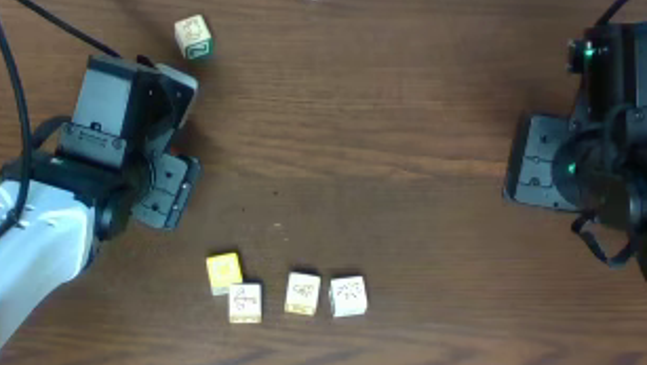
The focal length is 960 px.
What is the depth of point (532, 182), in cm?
69.4
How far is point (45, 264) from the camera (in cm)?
58.7
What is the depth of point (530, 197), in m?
0.695
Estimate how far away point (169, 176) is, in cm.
81.8
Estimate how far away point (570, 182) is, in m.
0.655
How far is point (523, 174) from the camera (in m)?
0.693
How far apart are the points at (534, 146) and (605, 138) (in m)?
0.062
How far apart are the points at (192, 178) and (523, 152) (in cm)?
28.8
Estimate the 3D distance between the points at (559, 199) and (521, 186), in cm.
2.9
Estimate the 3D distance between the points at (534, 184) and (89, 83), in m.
0.327
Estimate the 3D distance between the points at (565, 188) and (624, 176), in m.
0.139
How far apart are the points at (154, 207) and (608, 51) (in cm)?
39.3
